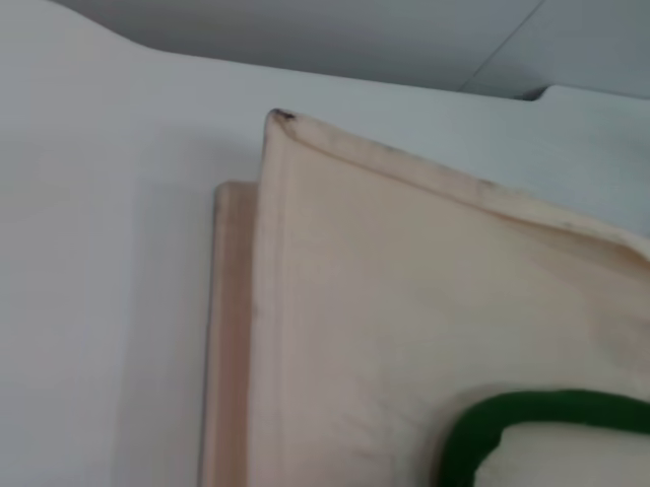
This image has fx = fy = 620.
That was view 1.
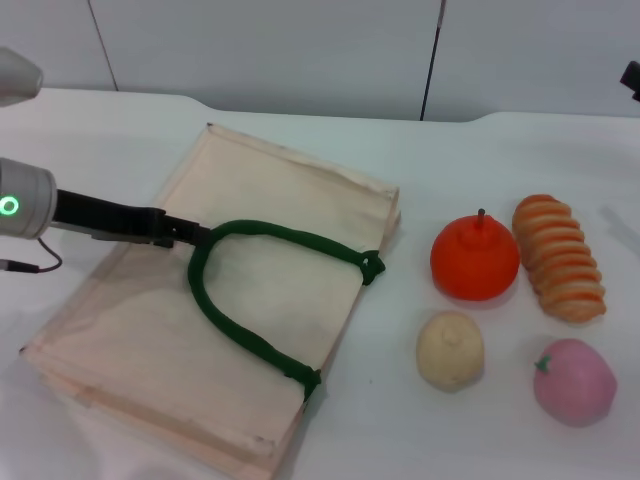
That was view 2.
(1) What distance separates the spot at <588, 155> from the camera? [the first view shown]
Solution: 470 millimeters
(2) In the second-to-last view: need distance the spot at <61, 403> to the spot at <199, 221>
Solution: 90 millimeters
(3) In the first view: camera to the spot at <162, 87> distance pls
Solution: 283 millimeters
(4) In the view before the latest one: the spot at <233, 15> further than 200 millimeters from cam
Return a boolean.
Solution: true
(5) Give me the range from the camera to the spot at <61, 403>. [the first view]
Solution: 199 millimeters
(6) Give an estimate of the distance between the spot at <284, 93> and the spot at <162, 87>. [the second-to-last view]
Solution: 66 millimeters
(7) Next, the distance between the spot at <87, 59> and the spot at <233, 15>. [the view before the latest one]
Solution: 98 millimeters
